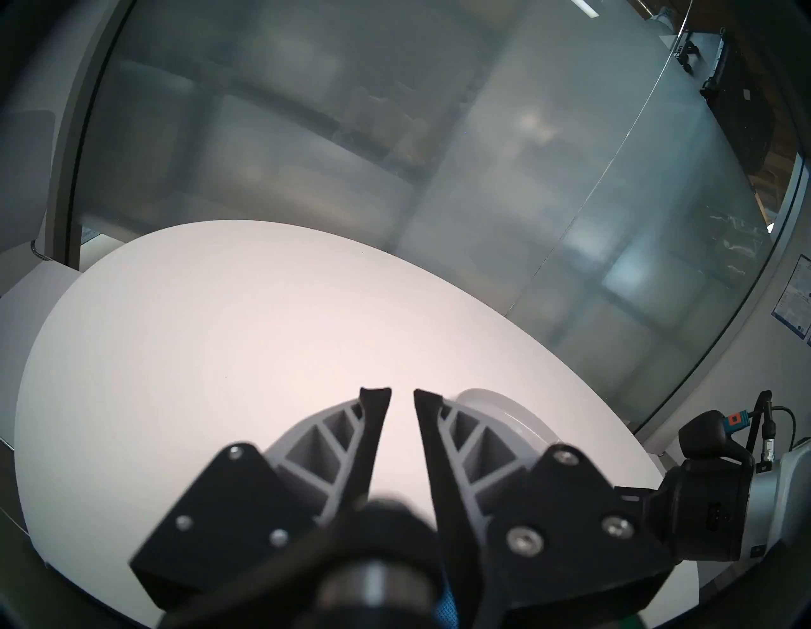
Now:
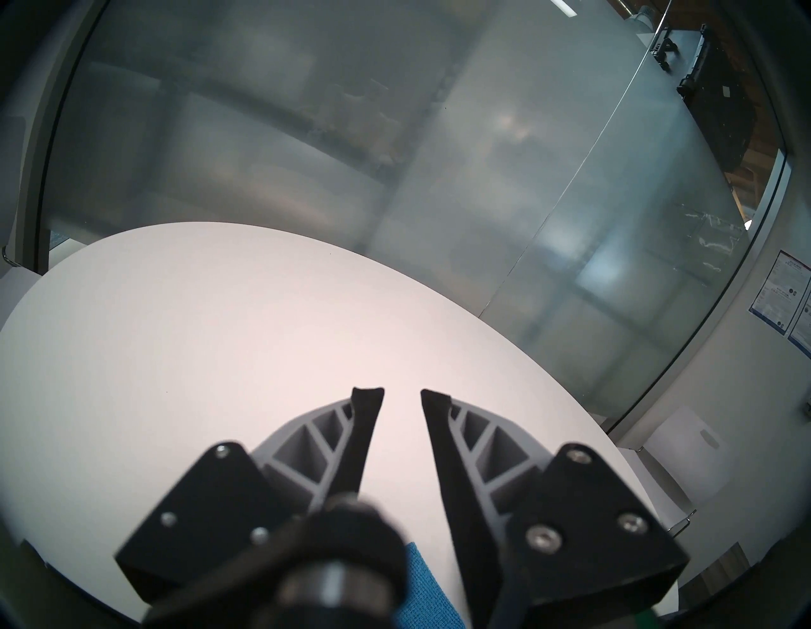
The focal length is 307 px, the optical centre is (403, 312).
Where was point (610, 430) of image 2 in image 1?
[635, 433]
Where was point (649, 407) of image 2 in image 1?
[672, 412]
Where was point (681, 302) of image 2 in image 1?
[706, 306]
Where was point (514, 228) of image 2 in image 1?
[540, 228]
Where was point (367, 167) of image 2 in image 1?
[395, 169]
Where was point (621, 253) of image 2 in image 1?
[647, 255]
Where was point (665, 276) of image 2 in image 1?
[690, 279]
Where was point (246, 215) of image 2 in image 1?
[277, 216]
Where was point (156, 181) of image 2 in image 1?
[189, 181]
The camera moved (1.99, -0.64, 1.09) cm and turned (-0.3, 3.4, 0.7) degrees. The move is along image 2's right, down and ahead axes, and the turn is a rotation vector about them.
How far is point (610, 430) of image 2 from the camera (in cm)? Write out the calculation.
Same point in image 1: (635, 433)
Lens distortion: too large to triangulate
Depth: about 169.8 cm
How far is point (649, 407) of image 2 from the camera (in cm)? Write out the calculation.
Same point in image 1: (672, 412)
Lens distortion: too large to triangulate
Depth: about 161.0 cm
